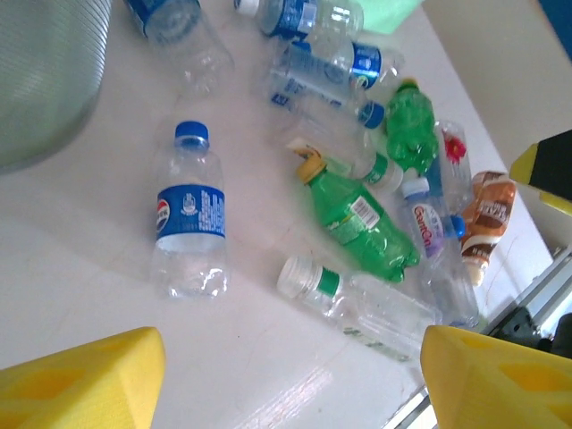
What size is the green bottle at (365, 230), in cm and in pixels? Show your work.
True span ≈ 15.5 cm
Edges: (304, 163), (403, 272)
Span in pixels = sqrt((403 - 304)^2 + (272 - 163)^2) = 147 px
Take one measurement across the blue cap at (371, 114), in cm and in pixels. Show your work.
True span ≈ 2.8 cm
Edges: (362, 110), (382, 120)
Span in pixels = sqrt((382 - 362)^2 + (120 - 110)^2) = 22 px
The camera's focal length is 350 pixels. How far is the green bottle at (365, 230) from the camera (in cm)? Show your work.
Depth = focal length * true span / span in pixels = 350 * 15.5 / 147 = 36.9 cm
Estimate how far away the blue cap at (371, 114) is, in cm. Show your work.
Depth = focal length * true span / span in pixels = 350 * 2.8 / 22 = 44.5 cm
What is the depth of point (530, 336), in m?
0.496
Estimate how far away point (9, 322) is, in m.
0.248
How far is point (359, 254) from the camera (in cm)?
36.4
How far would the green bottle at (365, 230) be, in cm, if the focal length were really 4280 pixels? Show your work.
Depth = focal length * true span / span in pixels = 4280 * 15.5 / 147 = 451.3 cm
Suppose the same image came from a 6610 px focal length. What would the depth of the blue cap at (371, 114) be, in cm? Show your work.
Depth = focal length * true span / span in pixels = 6610 * 2.8 / 22 = 841.3 cm
